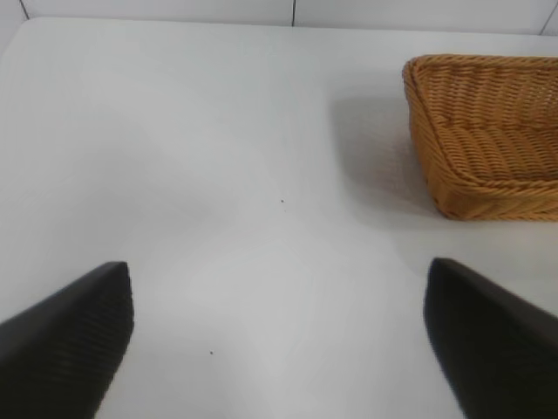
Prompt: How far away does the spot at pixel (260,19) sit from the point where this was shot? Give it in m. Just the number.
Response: 0.670

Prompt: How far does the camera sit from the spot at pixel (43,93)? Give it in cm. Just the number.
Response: 54.5

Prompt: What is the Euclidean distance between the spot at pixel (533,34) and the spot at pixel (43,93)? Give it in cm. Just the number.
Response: 70.6

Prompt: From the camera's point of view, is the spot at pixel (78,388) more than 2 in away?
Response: yes

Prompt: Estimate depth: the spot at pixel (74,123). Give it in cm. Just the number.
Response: 51.6

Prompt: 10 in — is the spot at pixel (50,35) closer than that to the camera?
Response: no

